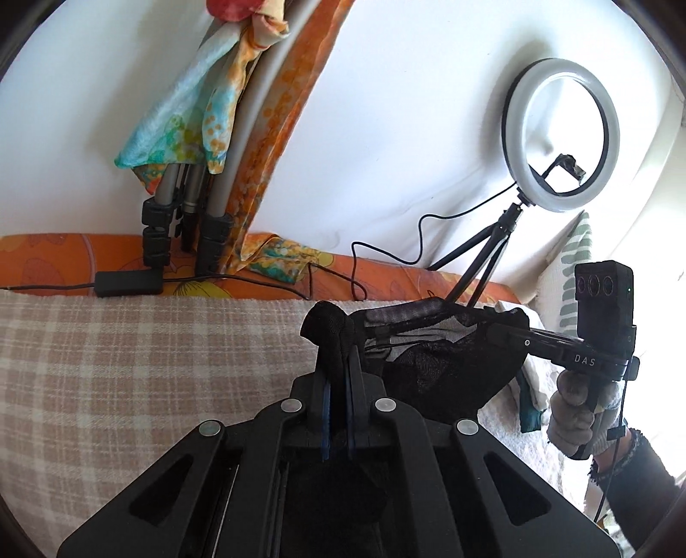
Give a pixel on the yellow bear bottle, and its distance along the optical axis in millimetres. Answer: There isn't a yellow bear bottle in this view.
Say which is nearer to the lens: pixel (229, 94) or pixel (472, 189). Reply in plain English. Answer: Of pixel (229, 94) and pixel (472, 189), the one in front from the camera's view is pixel (229, 94).
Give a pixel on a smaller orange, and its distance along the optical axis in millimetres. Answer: I don't see a smaller orange.
What's the distance from my viewpoint to the checked blanket at pixel (129, 352)? Reply in plain English. Answer: The checked blanket at pixel (129, 352) is at a depth of 145mm.
Seen from the camera, which is farther off, the coloured scarf at pixel (184, 132) or pixel (266, 213)? Reply in plain English. Answer: Between the coloured scarf at pixel (184, 132) and pixel (266, 213), the more distant from the lens is pixel (266, 213).
